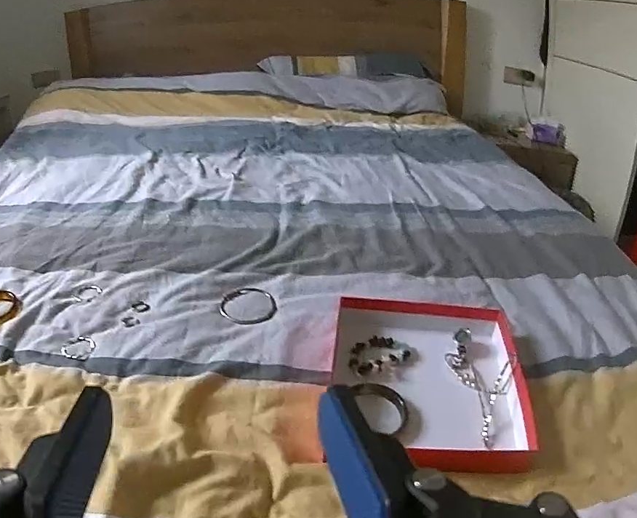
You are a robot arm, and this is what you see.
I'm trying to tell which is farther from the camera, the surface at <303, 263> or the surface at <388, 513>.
surface at <303, 263>
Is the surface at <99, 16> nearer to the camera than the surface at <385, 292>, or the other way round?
surface at <385, 292>
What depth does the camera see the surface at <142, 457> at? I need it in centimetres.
32.7
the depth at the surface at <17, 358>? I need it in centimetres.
42.6
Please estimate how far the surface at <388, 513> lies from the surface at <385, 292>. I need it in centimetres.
52.4
